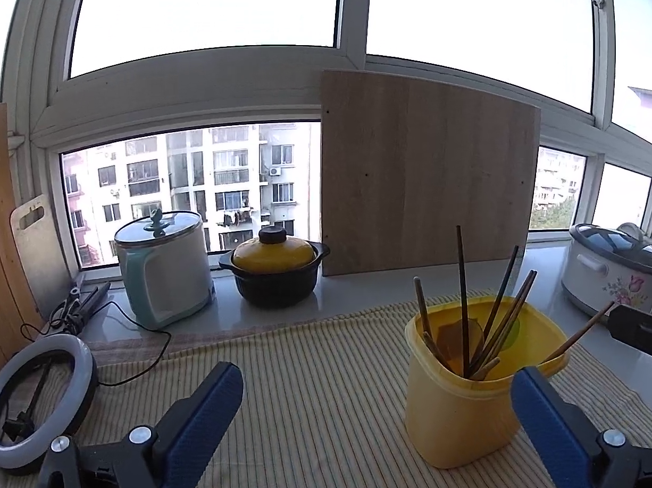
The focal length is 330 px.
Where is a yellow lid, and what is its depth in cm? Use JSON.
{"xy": [272, 251], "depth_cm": 52.1}
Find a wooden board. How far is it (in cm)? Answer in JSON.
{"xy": [417, 158], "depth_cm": 63.1}
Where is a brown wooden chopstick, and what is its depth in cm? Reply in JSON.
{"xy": [565, 347], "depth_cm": 24.1}
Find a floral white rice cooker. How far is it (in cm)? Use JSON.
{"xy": [618, 266], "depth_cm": 46.9}
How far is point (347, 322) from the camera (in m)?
0.505
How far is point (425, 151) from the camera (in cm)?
62.9
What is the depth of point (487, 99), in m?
0.626
